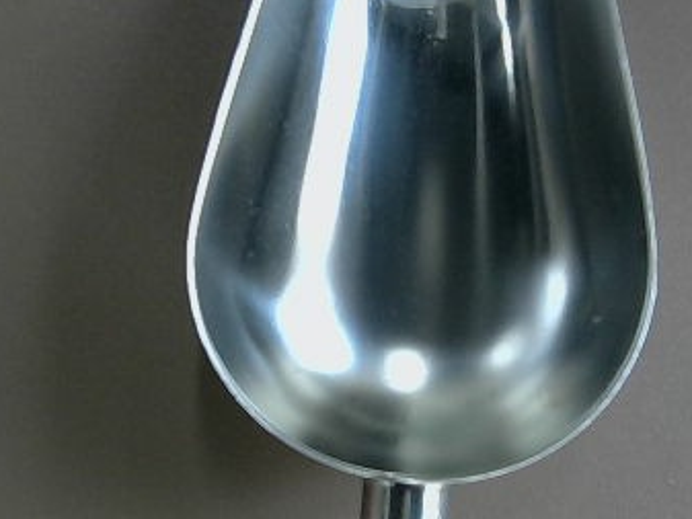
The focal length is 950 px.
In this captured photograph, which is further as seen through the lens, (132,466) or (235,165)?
(132,466)

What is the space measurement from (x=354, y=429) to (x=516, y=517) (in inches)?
2.39

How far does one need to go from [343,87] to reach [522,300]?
0.065m

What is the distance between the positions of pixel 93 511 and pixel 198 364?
0.046 metres

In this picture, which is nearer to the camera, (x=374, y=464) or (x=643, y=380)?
(x=374, y=464)

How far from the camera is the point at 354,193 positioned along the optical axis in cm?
22.4

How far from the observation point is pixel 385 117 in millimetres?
228

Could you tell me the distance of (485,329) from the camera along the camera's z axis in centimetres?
21.8

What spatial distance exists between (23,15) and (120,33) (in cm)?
2.5

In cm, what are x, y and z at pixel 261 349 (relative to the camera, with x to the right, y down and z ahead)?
(-1.8, 2.0, 20.4)

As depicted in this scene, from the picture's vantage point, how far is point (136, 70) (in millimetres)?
246

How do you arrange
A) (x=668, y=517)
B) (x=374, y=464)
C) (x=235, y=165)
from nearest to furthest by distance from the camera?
(x=374, y=464) → (x=235, y=165) → (x=668, y=517)

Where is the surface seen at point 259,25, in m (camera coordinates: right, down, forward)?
(-0.019, -0.051, 0.215)

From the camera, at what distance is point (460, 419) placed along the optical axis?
0.209m

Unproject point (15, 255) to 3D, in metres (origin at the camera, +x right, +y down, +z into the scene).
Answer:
(-0.083, -0.001, 0.242)

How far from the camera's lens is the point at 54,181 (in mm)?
244

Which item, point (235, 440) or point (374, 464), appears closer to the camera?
point (374, 464)

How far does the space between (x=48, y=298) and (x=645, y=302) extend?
145 millimetres

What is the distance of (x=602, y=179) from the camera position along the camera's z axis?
0.698 feet

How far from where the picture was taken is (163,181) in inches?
9.57

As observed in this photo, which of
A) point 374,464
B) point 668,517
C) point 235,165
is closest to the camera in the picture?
point 374,464

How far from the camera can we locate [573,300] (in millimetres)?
213

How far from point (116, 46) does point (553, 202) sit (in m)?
0.116
